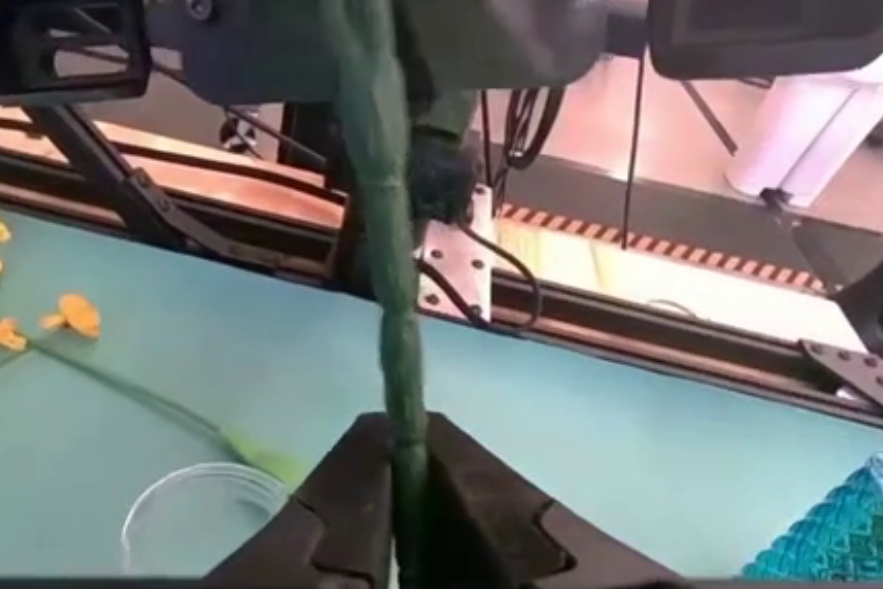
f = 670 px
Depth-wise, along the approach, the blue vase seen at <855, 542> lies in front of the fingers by 13 cm.
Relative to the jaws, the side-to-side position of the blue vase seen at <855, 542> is 20 cm to the right.
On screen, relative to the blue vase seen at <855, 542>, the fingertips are higher.
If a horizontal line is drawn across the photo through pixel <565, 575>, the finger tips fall above it.
